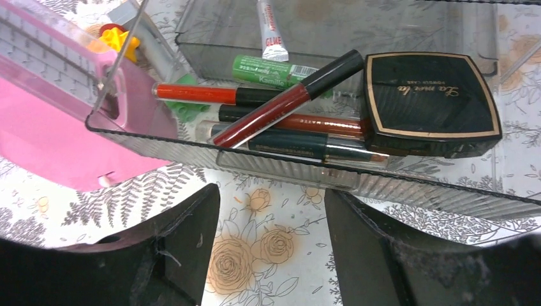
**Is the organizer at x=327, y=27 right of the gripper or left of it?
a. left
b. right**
b. right

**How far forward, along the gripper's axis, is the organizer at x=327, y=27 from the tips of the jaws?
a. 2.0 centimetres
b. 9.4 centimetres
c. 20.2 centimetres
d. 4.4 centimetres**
c. 20.2 centimetres

